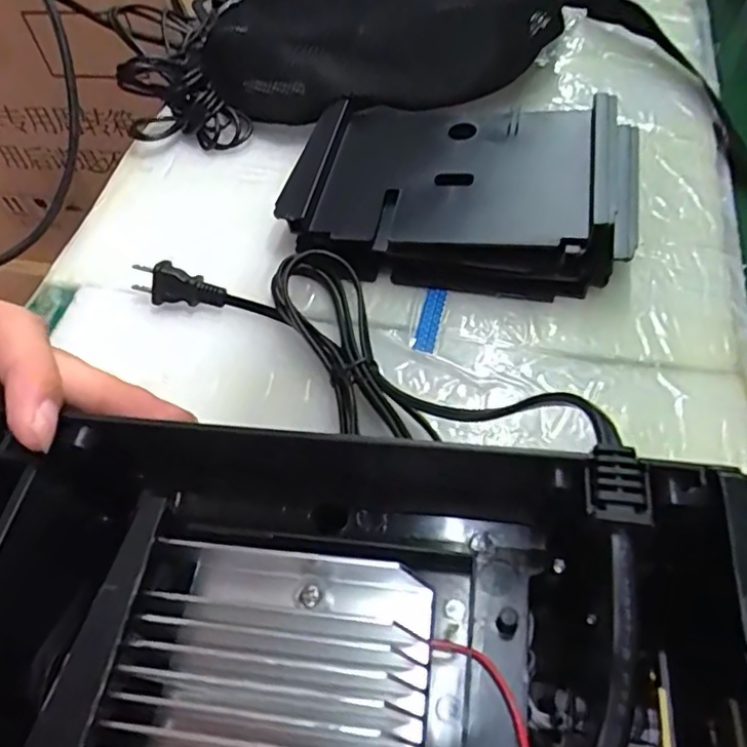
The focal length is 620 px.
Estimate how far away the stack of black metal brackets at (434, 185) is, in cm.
39.4
